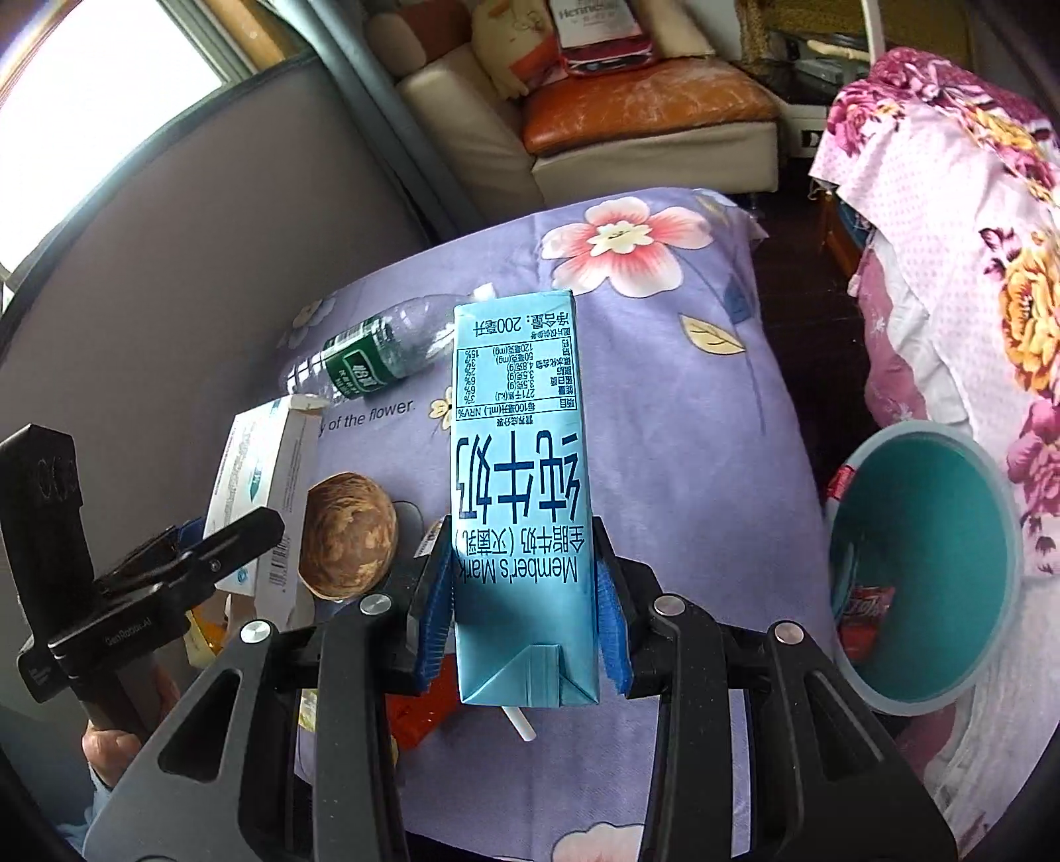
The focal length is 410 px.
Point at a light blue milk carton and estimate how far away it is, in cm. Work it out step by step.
Pixel: (524, 579)
Edges: (452, 502), (589, 497)
Span in pixels = √((589 − 452)² + (502 − 497)²) = 137 px
True span ≈ 3.6 cm
Depth = focal length × true span / span in pixels = 410 × 3.6 / 137 = 10.8 cm
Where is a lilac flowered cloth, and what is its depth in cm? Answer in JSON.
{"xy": [693, 444], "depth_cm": 24.1}
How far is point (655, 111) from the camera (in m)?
0.692
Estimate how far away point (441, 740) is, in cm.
20.6
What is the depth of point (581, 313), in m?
0.319
